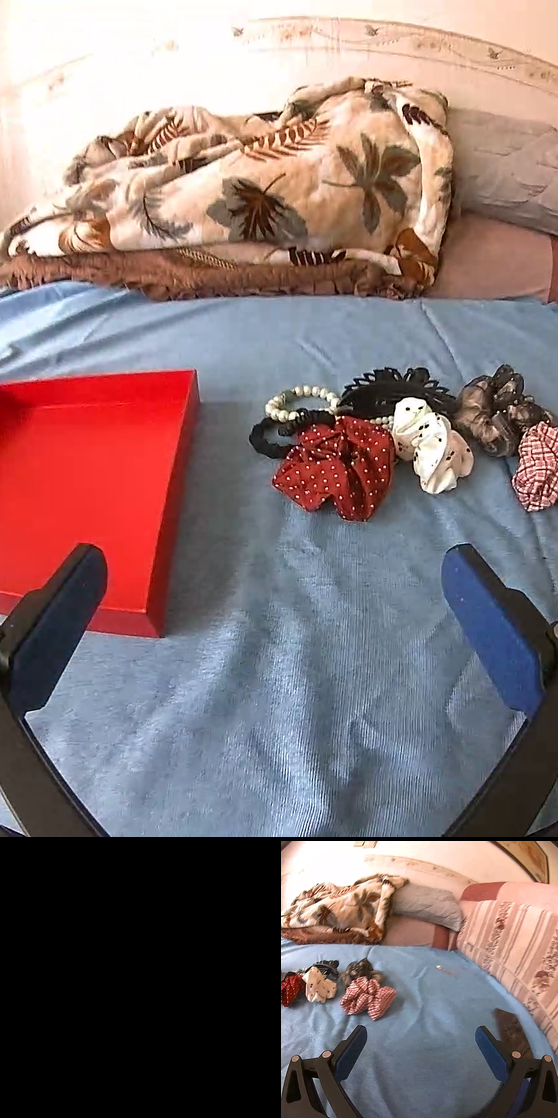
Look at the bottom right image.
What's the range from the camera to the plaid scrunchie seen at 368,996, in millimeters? 200 mm
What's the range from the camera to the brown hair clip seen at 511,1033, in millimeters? 209 mm
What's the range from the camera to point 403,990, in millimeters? 288 mm
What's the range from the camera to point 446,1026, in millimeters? 216 mm
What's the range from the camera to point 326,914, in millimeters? 407 mm
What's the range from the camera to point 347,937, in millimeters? 505 mm
